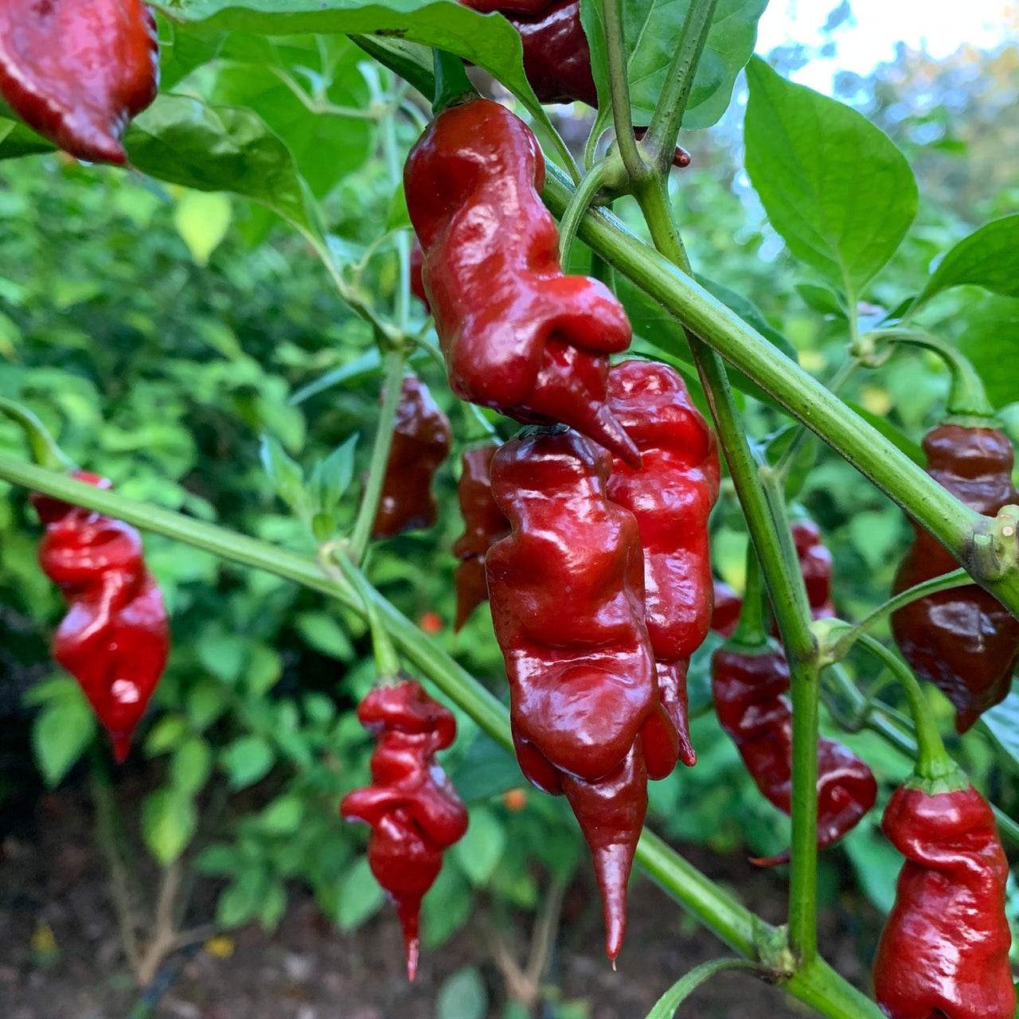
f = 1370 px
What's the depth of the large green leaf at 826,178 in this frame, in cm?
About 25.7 cm.
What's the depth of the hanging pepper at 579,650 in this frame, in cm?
About 19.8 cm.
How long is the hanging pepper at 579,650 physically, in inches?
About 2.9 in.
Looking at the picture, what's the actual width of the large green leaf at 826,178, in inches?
About 1.1 in.
